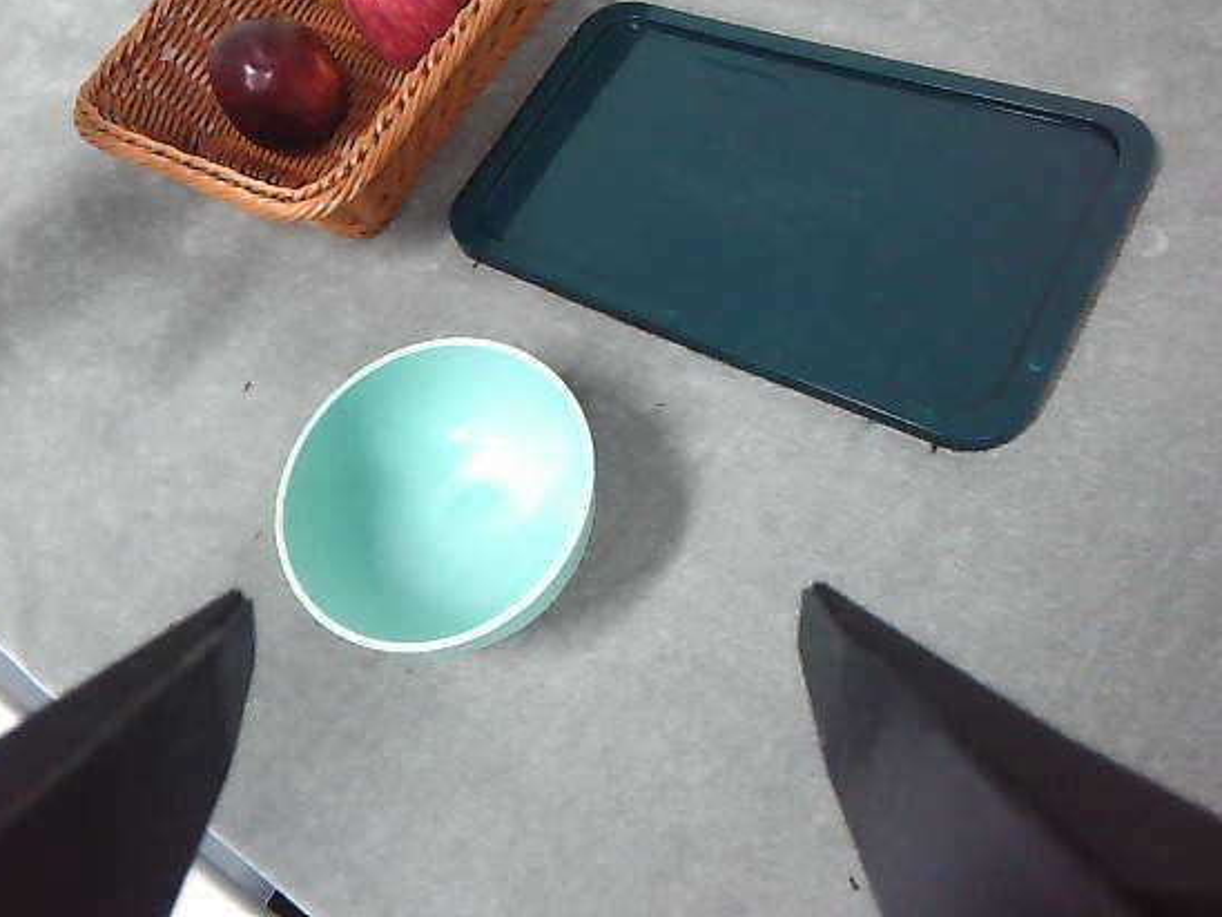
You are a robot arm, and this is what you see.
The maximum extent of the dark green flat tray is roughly 27.0 centimetres.
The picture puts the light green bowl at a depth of 41.6 centimetres.
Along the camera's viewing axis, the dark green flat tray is 42.8 centimetres out.
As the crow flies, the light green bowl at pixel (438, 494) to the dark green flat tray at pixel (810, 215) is 19.7 centimetres.
